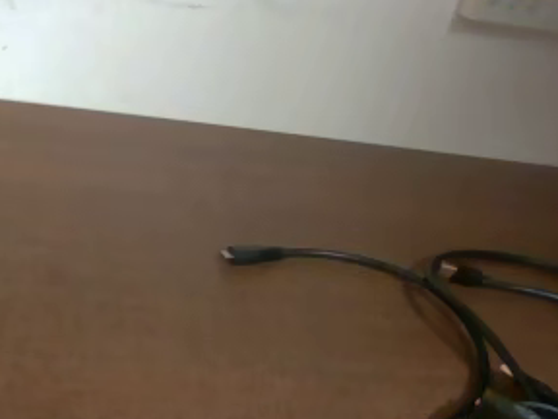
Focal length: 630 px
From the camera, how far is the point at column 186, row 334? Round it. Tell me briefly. The point at column 186, row 334 is at a depth of 36 centimetres.
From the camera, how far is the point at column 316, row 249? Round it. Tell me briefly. The point at column 316, row 249 is at a depth of 47 centimetres.
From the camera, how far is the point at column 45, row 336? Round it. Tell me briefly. The point at column 45, row 336 is at a depth of 33 centimetres.
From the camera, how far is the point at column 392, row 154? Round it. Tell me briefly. The point at column 392, row 154 is at a depth of 67 centimetres.
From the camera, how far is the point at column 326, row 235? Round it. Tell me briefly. The point at column 326, row 235 is at a depth of 50 centimetres.
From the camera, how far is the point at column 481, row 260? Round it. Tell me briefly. The point at column 481, row 260 is at a depth of 53 centimetres.
